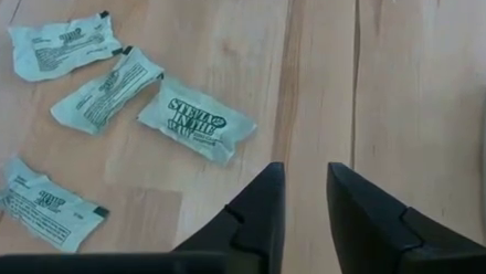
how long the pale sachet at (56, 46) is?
roughly 5.6 cm
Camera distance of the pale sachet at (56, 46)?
roughly 20.7 cm
